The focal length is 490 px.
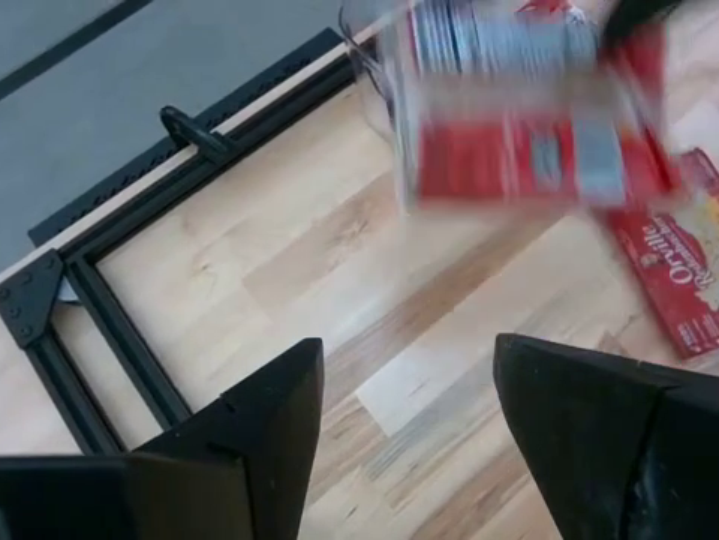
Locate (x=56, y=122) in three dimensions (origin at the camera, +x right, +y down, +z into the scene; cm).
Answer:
(-87.3, -42.4, 139.1)

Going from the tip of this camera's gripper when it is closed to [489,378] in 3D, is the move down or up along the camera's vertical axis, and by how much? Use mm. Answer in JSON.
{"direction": "down", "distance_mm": 62}

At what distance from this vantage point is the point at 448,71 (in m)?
0.243

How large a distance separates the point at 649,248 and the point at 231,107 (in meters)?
0.397

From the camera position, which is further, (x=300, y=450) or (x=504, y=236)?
(x=504, y=236)

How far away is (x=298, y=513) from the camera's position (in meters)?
0.087

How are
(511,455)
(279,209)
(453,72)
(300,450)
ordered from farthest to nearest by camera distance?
(279,209)
(511,455)
(453,72)
(300,450)

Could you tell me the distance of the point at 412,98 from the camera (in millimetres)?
240

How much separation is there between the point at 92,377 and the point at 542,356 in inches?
15.15

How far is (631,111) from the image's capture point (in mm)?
260

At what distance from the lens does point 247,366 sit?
37.8 centimetres

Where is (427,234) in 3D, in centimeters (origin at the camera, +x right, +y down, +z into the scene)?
(5.8, -3.0, 41.1)

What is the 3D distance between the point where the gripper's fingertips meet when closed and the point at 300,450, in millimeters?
34

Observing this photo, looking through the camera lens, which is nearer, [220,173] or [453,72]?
[453,72]

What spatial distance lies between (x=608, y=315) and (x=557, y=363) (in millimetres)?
343

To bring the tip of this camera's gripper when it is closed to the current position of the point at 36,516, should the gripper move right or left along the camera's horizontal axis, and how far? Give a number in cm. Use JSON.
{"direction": "left", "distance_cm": 3.7}

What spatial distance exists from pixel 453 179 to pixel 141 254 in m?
0.292

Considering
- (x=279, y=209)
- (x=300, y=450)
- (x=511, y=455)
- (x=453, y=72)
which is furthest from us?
(x=279, y=209)

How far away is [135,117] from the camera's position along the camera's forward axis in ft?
4.554

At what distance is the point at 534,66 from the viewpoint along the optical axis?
0.249 meters

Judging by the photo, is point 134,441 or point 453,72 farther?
point 134,441

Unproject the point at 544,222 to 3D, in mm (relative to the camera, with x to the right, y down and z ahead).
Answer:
(157, -40, 411)

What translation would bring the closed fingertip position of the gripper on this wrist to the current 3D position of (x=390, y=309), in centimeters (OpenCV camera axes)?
(1.4, 1.2, 28.0)

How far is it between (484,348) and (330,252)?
0.147 m

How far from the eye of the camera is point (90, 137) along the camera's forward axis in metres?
1.368

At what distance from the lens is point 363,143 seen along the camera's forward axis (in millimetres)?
442

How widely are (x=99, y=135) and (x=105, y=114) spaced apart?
72 millimetres
